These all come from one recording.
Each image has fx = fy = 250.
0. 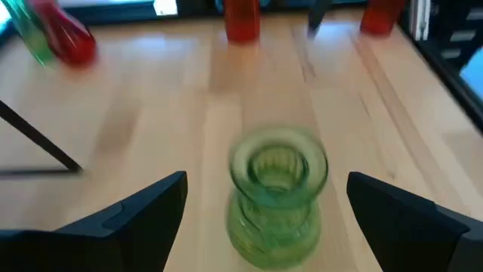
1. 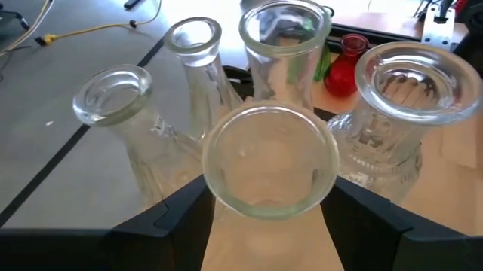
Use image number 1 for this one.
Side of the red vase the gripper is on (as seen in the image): left
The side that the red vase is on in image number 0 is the left.
